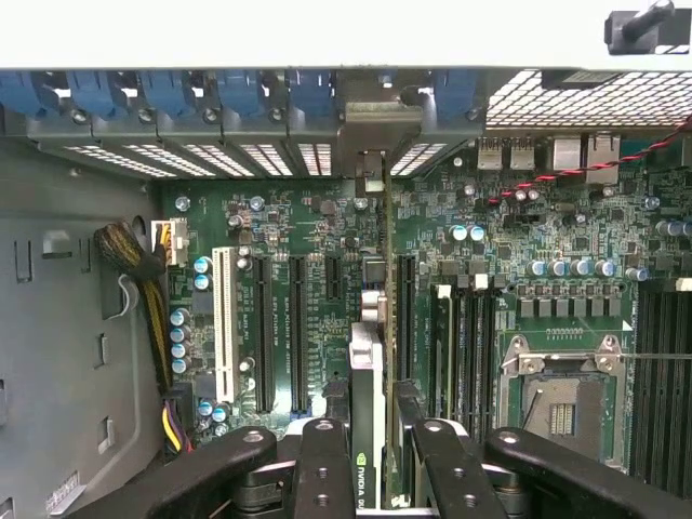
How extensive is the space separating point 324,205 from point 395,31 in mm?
153

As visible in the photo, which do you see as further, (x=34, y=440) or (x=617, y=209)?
(x=617, y=209)

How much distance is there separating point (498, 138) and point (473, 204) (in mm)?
39

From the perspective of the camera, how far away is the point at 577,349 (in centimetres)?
25.2

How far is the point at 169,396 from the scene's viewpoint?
9.02 inches

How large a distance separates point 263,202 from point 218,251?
37mm

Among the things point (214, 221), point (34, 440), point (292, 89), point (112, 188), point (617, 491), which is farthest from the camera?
point (214, 221)

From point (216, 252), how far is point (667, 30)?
0.202 m

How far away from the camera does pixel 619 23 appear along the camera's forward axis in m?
0.093

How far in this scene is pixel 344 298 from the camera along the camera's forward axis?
247 mm

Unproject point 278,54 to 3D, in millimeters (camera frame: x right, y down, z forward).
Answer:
(-14, -45, 90)

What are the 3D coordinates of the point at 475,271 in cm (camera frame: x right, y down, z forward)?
(7.4, 0.4, 24.2)

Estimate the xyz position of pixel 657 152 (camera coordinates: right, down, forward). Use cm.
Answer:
(17.8, -6.4, 23.9)

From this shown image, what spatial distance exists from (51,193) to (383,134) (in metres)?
0.122

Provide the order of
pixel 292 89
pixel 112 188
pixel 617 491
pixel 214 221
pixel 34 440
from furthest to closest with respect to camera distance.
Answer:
1. pixel 214 221
2. pixel 112 188
3. pixel 34 440
4. pixel 292 89
5. pixel 617 491

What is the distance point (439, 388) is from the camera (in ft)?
0.817

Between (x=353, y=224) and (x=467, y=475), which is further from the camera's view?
(x=353, y=224)

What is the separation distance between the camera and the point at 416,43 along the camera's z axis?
9.1 cm

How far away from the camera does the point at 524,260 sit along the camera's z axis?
24.8 cm

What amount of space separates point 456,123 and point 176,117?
0.087 meters

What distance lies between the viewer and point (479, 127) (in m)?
0.134

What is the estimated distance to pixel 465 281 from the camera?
230mm

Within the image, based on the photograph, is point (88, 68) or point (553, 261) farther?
point (553, 261)
